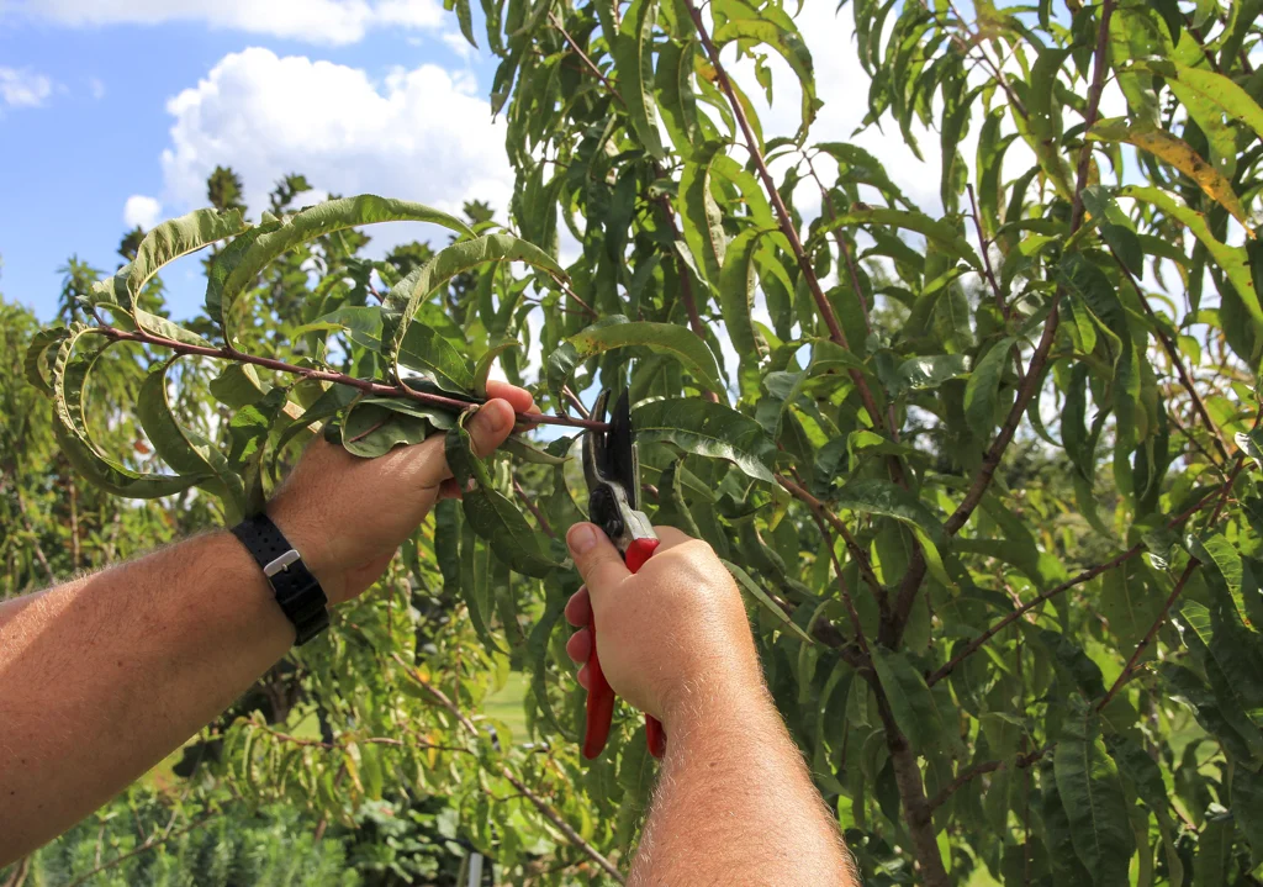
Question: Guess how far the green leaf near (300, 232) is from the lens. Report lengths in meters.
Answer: That's 0.687 meters.

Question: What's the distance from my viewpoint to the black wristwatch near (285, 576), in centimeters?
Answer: 77.7 centimeters, roughly.

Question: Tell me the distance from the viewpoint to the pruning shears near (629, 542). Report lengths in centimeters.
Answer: I'd say 75.9 centimeters.

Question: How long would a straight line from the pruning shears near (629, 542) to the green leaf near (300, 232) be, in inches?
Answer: The distance is about 9.2 inches.

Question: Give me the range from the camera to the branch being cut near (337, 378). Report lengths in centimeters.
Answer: Close to 72.8 centimeters.

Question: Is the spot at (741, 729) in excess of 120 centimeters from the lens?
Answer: no

